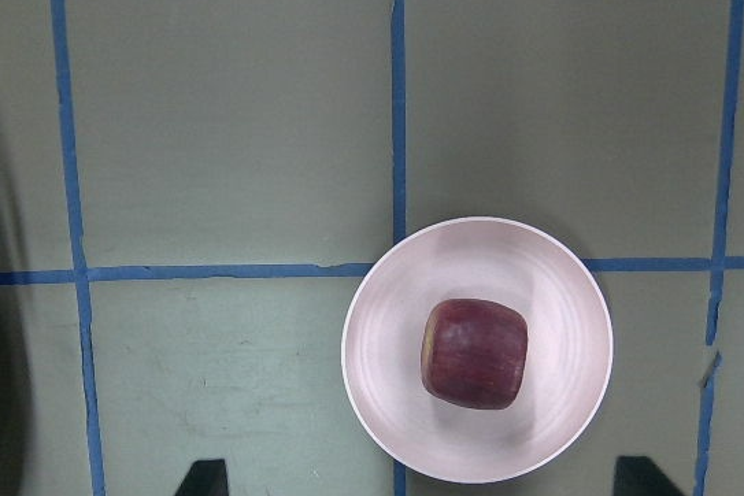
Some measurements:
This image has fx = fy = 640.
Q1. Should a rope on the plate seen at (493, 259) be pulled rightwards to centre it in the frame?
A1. no

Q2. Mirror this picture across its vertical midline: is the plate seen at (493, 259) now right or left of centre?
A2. left

